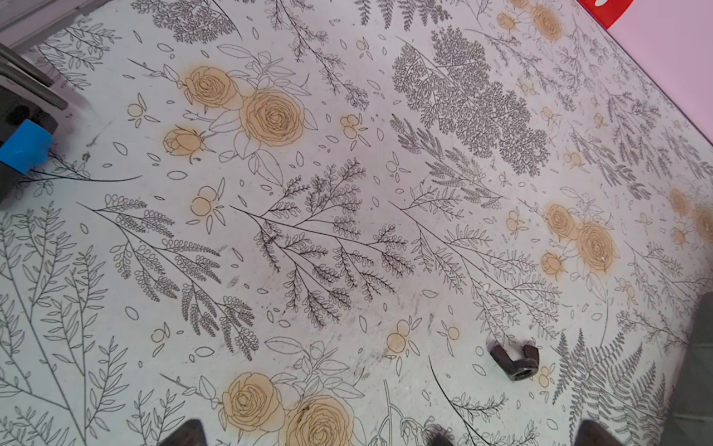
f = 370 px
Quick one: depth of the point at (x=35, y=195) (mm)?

Estimated at 207 millimetres.

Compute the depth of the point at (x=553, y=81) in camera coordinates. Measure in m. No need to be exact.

0.35 metres, roughly.

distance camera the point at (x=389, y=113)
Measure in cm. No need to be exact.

Around 28 centimetres.

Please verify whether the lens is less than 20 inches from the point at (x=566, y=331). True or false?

True.

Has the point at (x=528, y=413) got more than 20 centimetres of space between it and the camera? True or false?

True.

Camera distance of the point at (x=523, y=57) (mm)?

Depth: 345 millimetres.

